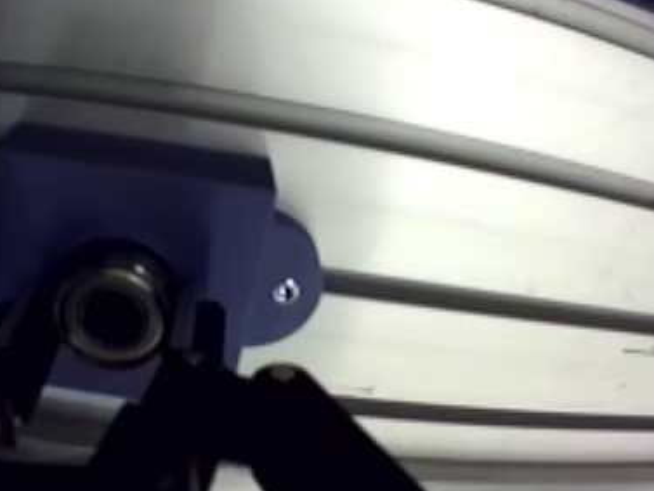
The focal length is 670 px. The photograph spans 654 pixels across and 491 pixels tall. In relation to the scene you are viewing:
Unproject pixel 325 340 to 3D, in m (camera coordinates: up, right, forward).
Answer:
(-0.032, 0.000, 0.222)

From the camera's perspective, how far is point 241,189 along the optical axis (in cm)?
16.9

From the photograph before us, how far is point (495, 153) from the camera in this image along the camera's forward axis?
20.5 cm

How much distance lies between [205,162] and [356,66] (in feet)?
0.164

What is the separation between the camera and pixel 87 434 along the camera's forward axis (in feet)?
0.736

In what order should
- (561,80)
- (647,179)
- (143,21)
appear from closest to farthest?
(143,21), (561,80), (647,179)

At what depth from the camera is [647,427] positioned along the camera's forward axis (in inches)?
10.77

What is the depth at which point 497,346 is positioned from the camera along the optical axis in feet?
0.768

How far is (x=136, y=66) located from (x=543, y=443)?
8.54 inches

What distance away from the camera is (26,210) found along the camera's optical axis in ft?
0.530

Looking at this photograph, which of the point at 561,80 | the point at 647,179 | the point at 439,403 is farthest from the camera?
the point at 439,403

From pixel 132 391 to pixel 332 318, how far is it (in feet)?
0.226

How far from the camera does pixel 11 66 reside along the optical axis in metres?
0.169

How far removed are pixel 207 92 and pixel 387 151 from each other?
55mm

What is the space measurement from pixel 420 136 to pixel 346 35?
0.130 ft

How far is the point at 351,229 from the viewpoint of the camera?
20.5cm

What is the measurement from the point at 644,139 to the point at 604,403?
114mm

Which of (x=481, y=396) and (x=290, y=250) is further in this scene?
(x=481, y=396)

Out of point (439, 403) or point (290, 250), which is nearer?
point (290, 250)

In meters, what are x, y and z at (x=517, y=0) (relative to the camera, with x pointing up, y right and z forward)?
(0.072, 0.058, 0.183)

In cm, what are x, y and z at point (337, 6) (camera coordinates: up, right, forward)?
(6.5, 0.4, 17.3)

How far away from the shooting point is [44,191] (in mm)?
160

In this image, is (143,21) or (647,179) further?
(647,179)
